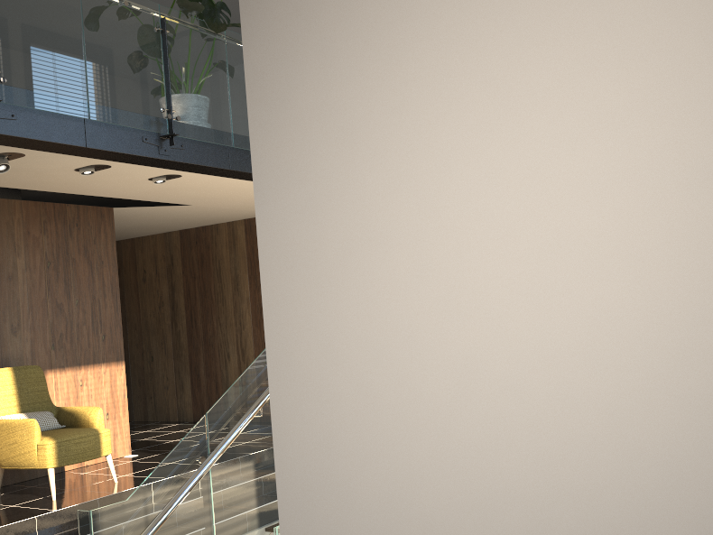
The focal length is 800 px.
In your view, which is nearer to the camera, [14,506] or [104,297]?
[14,506]

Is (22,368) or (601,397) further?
(22,368)

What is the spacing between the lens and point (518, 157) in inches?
21.0

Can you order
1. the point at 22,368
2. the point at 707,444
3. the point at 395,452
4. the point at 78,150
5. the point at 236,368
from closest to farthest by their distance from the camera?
the point at 707,444 → the point at 395,452 → the point at 78,150 → the point at 22,368 → the point at 236,368

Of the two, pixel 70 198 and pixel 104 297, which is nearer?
pixel 104 297

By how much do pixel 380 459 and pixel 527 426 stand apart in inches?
4.8

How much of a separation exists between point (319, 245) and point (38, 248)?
804 centimetres

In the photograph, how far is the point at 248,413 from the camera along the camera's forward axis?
4423mm

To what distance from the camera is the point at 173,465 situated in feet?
13.3

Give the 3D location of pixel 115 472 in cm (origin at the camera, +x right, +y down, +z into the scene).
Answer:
(-216, 183, 719)

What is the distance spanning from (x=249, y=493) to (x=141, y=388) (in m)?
7.73

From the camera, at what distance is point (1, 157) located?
6032mm

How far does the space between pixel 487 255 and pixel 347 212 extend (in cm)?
12

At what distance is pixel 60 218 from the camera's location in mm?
8288

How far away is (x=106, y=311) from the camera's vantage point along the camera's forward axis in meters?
8.63

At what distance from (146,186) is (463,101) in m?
7.45

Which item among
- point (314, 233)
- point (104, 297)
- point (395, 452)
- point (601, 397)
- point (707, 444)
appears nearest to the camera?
point (707, 444)

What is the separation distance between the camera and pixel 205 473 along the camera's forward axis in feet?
13.4

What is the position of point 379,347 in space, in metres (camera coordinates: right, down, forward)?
(0.02, 0.06, 0.59)

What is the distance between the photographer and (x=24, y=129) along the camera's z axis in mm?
5454

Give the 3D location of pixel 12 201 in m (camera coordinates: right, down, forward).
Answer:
(-3.30, -0.63, 7.86)

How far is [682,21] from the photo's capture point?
48 centimetres

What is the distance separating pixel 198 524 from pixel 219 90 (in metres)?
4.04
